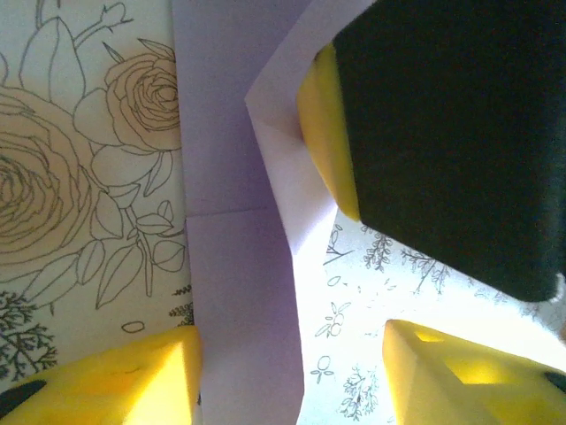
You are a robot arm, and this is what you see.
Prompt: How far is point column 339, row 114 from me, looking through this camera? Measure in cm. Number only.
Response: 6.5

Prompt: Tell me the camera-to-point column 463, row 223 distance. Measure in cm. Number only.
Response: 5.7

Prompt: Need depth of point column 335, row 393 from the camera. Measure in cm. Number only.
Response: 13.3

